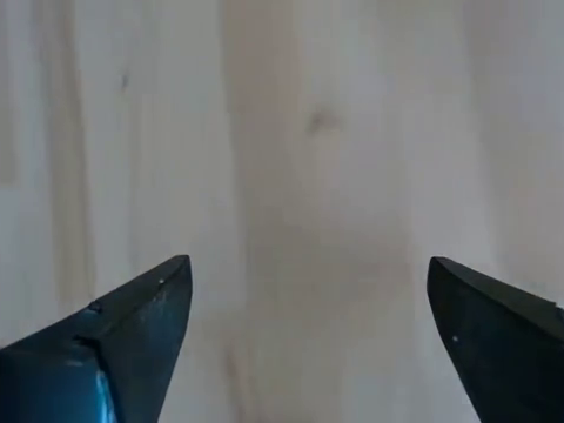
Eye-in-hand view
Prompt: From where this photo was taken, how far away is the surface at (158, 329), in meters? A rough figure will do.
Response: about 0.08m

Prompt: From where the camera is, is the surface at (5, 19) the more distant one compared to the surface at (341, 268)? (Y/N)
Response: Y

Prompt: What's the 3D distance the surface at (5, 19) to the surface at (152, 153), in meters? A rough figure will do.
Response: about 0.14m

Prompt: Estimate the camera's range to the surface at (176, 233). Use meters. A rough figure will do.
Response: about 0.23m

